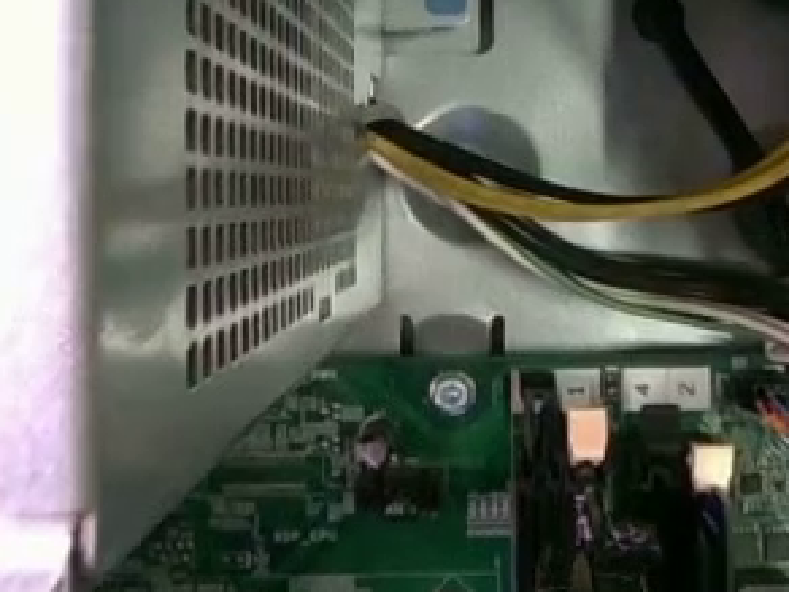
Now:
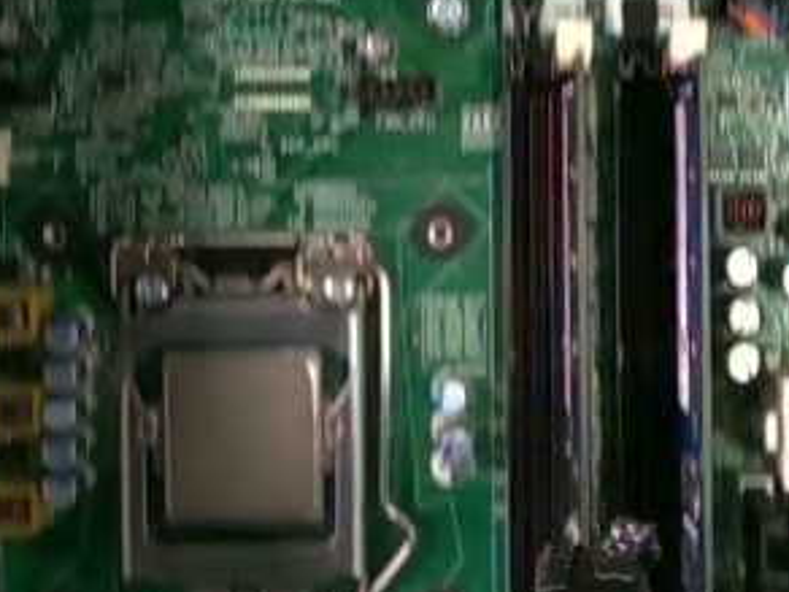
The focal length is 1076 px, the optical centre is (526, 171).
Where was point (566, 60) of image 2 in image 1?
[579, 447]
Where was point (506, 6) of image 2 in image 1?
[515, 386]
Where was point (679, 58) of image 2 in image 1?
[702, 482]
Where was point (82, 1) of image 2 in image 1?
hidden
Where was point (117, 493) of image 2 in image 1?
out of view
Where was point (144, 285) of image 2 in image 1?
out of view
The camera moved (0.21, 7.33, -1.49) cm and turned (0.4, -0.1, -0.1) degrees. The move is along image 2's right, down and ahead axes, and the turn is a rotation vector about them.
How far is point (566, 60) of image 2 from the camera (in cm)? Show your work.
In image 1: (579, 447)
Lens distortion: small
With the camera's turn undone = (579, 447) rotated by (-0.4, 0.1, 0.1) degrees = (580, 455)
Parallax in y = 455 - 60 = 395 px
Pixels from centre = 455 - 171 = 284 px
Depth = (focal length * move down - pixels from centre * move ahead) / parallax = (1076 * 7.33 - 284 * (-1.49)) / 395 = (7887.08 - (-423.16)) / 395 = 8310.24 / 395 = 21.0 cm
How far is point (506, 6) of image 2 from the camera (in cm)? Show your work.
In image 1: (515, 386)
Lens distortion: small
With the camera's turn undone = (515, 386) rotated by (-0.4, 0.1, 0.1) degrees = (516, 394)
Parallax in y = 394 - 6 = 388 px
Pixels from centre = 394 - 171 = 223 px
Depth = (focal length * move down - pixels from centre * move ahead) / parallax = (1076 * 7.33 - 223 * (-1.49)) / 388 = (7887.08 - (-332.27)) / 388 = 8219.35 / 388 = 21.2 cm
